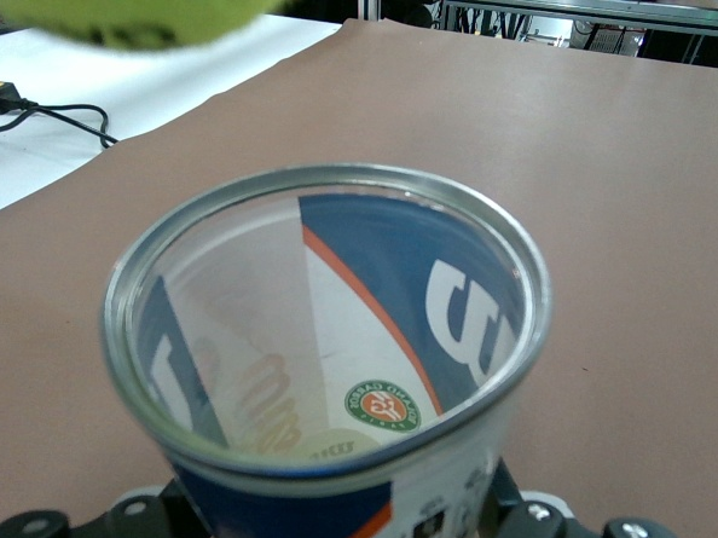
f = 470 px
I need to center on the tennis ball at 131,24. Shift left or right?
left
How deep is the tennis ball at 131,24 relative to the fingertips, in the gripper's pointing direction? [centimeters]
~0.6 cm
